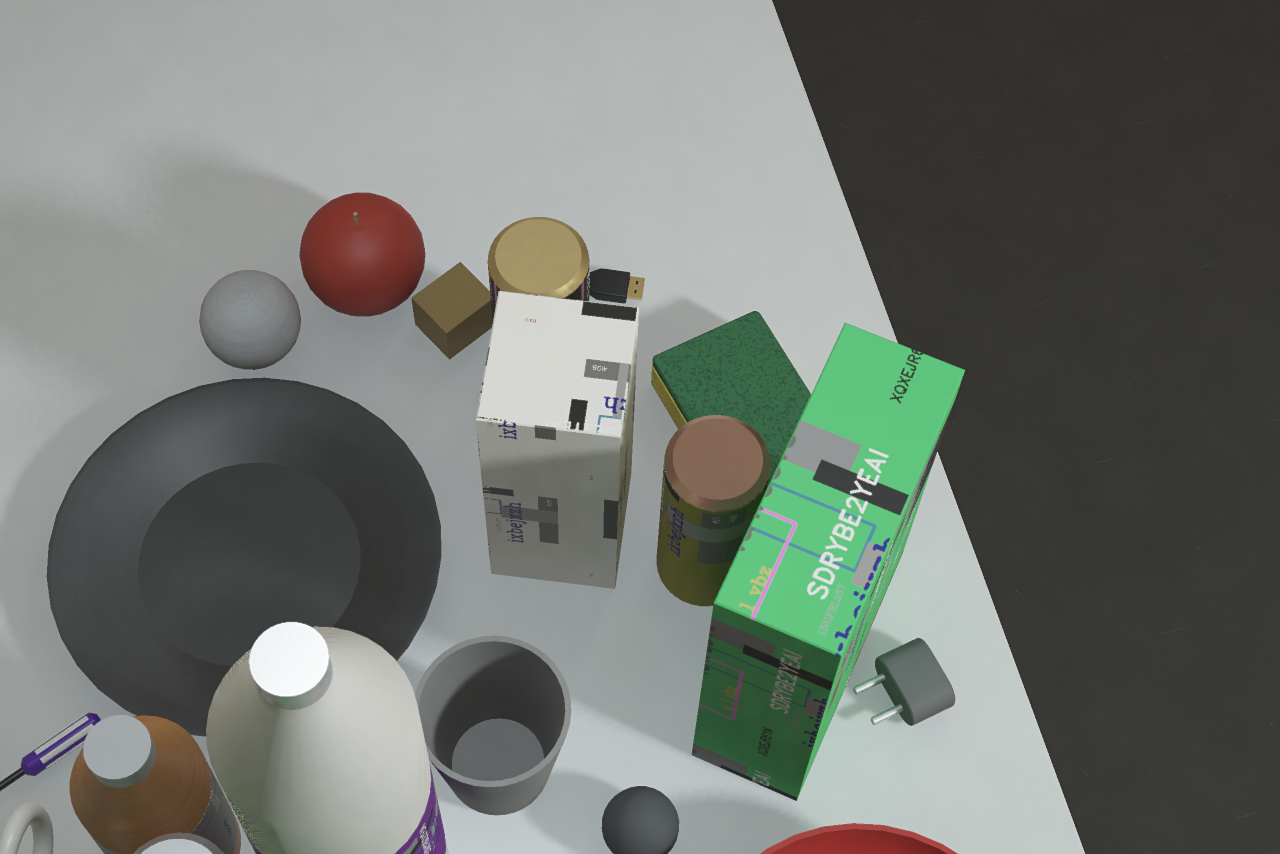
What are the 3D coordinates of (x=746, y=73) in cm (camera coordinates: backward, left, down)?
(-131.5, -6.7, -22.1)

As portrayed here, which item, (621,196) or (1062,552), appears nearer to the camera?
(621,196)

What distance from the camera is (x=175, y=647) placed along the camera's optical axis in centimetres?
113.0

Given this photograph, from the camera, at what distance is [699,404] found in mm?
1174

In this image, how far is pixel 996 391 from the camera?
1988mm

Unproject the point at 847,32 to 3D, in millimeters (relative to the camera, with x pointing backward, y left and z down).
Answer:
(-2174, -215, -408)

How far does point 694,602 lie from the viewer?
1144mm

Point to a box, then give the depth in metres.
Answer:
[557, 437], 0.997 metres

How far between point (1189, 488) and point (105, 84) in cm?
109.3

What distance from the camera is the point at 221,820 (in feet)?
3.377

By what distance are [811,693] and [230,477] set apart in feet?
1.265

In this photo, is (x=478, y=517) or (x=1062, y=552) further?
(x=1062, y=552)

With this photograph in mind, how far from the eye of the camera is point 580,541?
1103 millimetres

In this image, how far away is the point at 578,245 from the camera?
109.8 centimetres

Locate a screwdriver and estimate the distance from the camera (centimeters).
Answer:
[54,748], 109.5 centimeters

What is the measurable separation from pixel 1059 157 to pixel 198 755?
4.445 feet

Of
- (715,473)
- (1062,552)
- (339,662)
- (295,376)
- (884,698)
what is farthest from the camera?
(1062,552)

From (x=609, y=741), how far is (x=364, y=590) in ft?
0.517

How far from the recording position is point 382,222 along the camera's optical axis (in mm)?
1183
